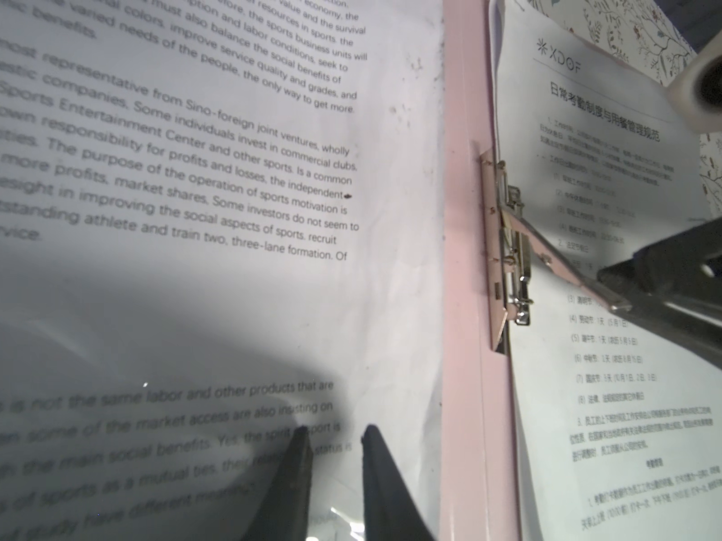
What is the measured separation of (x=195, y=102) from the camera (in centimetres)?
9.3

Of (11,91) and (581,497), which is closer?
(11,91)

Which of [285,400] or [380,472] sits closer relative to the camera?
[380,472]

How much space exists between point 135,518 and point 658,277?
16.4cm

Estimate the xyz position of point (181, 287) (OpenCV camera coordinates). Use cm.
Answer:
(-5.2, 0.5, 8.4)

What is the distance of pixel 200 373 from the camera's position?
0.083m

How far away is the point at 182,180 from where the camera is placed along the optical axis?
0.088 metres

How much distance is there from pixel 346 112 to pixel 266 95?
0.104 feet

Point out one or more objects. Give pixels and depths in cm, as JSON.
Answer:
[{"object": "metal clip", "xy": [511, 262], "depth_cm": 15.2}, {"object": "files", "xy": [182, 188], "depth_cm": 8.8}]

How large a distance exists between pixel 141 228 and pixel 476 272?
0.445 ft

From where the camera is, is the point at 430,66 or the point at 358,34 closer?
the point at 358,34

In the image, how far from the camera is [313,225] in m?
0.108

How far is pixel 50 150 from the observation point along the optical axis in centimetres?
7.2

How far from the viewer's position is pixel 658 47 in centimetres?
39.7

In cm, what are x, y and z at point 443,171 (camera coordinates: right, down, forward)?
(3.9, -4.4, 14.8)

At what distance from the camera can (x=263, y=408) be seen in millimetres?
91

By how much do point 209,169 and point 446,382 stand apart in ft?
0.383

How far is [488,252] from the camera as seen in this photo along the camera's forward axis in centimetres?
15.3
